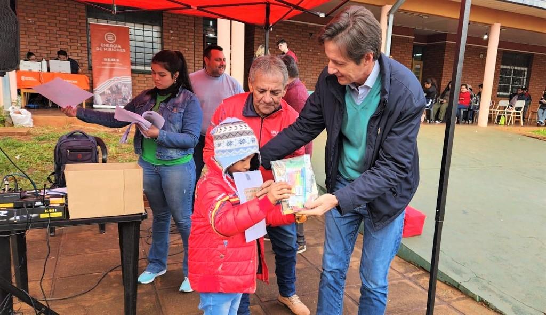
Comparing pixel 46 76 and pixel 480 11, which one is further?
pixel 480 11

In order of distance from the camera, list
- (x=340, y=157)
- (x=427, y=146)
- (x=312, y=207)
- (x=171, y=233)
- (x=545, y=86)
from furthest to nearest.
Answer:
(x=545, y=86) > (x=427, y=146) > (x=171, y=233) > (x=340, y=157) > (x=312, y=207)

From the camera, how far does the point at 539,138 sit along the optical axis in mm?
9930

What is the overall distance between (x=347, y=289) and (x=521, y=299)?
1.31 metres

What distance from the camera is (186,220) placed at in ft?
9.07

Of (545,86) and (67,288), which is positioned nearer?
(67,288)

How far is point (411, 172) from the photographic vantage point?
1772 mm

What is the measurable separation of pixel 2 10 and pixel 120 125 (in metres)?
1.07

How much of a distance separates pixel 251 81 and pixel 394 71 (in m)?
0.86

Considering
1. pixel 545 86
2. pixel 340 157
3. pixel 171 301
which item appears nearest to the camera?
pixel 340 157

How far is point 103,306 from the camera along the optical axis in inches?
102

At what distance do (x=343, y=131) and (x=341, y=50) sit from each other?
45 centimetres

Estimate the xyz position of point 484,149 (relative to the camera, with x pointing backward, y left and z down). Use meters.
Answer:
(-7.91, -4.53, -0.18)

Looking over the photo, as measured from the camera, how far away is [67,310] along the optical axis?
8.28ft

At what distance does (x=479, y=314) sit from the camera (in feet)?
8.93

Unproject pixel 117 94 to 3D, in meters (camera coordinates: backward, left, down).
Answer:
(-9.95, 4.21, -1.70)

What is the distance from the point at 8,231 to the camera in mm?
1962

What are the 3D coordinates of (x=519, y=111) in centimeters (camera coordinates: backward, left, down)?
(-1460, -973, -182)

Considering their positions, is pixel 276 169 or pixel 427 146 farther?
pixel 427 146

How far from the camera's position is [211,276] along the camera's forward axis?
5.79 feet

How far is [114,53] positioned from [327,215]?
31.0ft

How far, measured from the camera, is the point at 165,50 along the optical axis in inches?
108

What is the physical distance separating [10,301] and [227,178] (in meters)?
1.65
